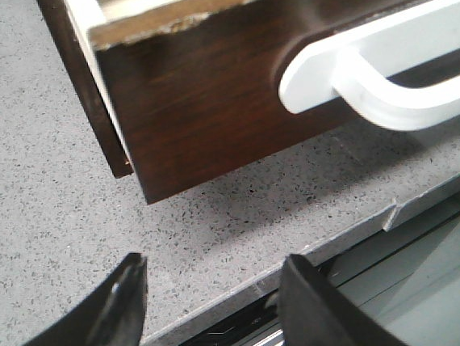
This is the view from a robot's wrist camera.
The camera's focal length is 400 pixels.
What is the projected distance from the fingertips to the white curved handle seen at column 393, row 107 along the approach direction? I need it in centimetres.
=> 2.7 cm
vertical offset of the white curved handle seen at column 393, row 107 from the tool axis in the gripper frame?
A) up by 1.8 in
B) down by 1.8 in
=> A
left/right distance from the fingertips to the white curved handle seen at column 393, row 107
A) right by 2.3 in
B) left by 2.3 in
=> A
